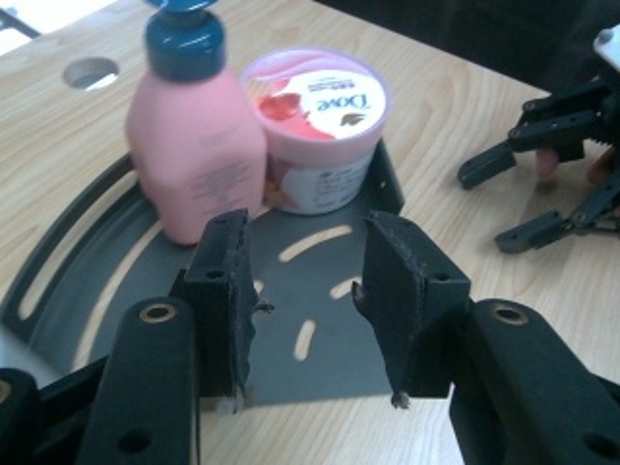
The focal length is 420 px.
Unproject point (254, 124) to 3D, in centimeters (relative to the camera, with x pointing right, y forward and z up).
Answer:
(-3.1, 22.8, 5.9)

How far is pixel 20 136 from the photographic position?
309mm

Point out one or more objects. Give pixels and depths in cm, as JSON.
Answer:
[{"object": "Dove tub", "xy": [324, 121], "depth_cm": 25.1}, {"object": "pink pump bottle", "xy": [198, 154], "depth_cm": 20.9}, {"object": "dark slotted tray", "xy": [82, 291], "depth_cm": 24.1}]

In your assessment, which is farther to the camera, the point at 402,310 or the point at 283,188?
the point at 283,188

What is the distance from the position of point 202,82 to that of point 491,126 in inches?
11.13

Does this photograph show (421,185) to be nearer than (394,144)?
Yes

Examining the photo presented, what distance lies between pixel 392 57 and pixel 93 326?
36.8 centimetres

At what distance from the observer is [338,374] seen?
23.5cm

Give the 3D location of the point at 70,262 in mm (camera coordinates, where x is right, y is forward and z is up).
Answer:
(-148, 247, -19)

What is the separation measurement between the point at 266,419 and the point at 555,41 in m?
1.23

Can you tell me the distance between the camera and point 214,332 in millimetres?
78

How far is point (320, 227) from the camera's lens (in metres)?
0.29

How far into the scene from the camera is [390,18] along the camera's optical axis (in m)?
1.30

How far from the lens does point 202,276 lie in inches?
3.03

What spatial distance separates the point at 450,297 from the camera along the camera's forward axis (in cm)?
7.9

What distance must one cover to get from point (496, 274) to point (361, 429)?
0.14m

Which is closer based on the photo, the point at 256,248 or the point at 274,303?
the point at 274,303

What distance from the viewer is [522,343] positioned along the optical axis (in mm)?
68
